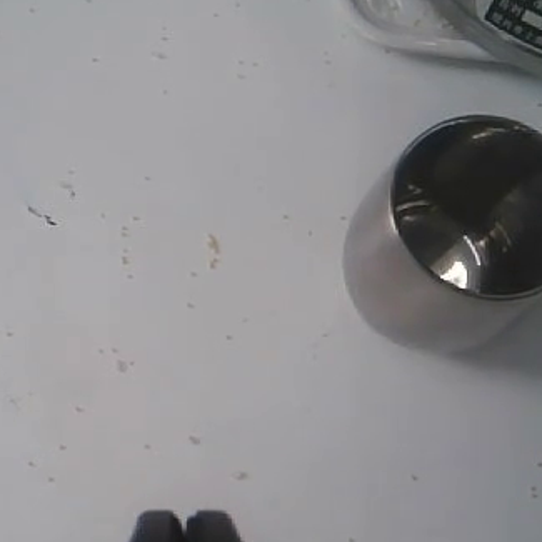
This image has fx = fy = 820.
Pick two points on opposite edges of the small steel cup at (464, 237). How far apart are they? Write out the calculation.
Real size ≈ 6.3 cm
Edge pixels: (394, 167), (531, 303)
Size in pixels = √((531 − 394)² + (303 − 167)²) = 193 px
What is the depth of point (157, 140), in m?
0.358
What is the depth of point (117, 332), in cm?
33.4
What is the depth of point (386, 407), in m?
0.328
